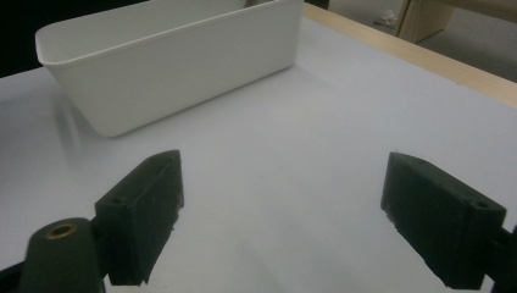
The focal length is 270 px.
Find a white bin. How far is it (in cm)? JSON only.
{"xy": [140, 59], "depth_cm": 24.4}
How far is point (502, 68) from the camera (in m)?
1.574
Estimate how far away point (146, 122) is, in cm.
28.9
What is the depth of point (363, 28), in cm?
48.7
